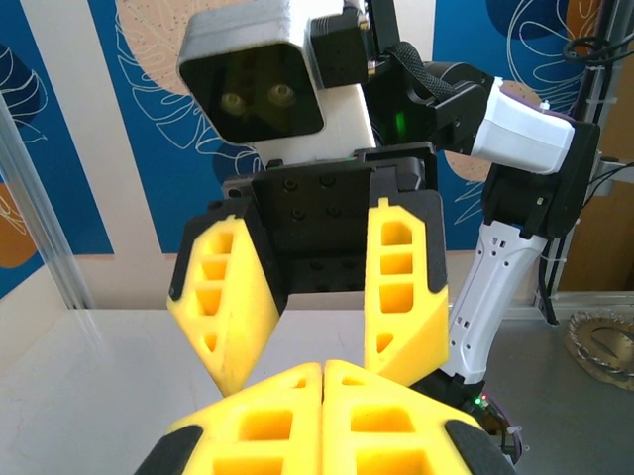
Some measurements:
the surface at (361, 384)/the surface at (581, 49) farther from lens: the surface at (581, 49)
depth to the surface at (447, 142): 26 cm
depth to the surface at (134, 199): 78 cm
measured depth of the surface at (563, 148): 38 cm
